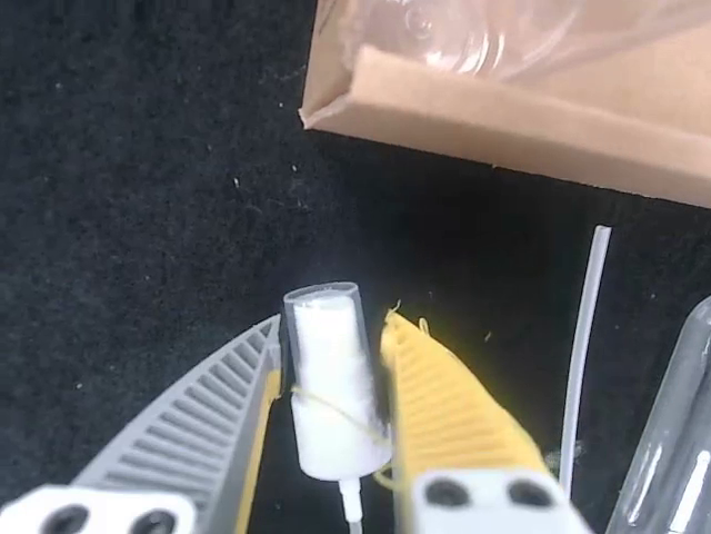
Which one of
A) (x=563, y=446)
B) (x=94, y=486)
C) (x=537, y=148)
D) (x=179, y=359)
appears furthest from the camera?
(x=563, y=446)

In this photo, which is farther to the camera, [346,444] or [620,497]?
[620,497]

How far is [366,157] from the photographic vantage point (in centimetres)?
13.1

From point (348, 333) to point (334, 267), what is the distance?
0.86 inches

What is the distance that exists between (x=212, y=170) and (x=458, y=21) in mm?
75

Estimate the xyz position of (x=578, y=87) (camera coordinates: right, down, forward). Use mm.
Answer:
(67, -49, 143)

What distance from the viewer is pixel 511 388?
14.8 centimetres

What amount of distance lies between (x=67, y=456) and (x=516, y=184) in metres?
0.135

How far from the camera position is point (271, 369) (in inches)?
4.45

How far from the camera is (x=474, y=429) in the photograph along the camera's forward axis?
9.0 cm

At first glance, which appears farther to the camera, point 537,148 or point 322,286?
point 322,286

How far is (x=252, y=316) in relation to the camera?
12.9 cm

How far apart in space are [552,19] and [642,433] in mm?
128

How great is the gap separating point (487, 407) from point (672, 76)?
0.121 meters

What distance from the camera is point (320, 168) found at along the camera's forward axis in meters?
0.128

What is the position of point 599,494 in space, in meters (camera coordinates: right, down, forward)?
(0.081, 0.073, 0.159)

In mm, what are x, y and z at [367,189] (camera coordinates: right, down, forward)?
(7, -19, 132)

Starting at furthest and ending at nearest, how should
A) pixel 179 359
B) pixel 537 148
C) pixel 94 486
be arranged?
pixel 179 359 > pixel 537 148 > pixel 94 486

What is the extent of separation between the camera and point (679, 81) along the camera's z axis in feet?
0.491

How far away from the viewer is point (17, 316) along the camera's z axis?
4.60 inches

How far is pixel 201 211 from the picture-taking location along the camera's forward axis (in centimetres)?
12.3
